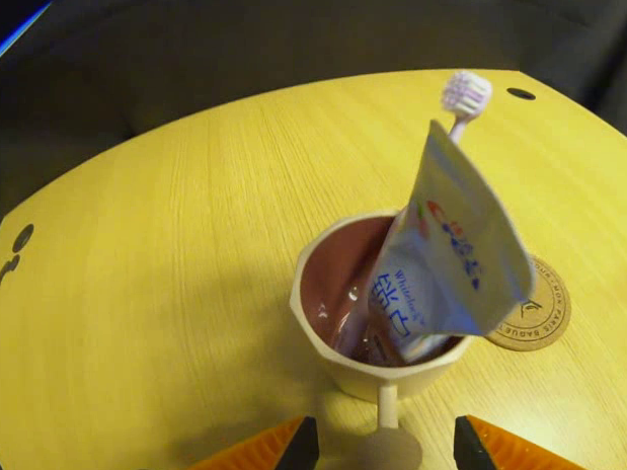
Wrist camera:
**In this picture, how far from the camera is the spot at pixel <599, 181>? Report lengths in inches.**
Depth: 10.7 in.

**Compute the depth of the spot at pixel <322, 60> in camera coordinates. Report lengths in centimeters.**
Roughly 40.5 cm from the viewpoint.

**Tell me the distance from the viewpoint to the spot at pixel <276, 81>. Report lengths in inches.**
Looks like 16.5 in.

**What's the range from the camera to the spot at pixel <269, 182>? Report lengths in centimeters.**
I'd say 30.8 cm.

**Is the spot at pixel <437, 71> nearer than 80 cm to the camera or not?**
yes

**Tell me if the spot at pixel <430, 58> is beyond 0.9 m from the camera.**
no

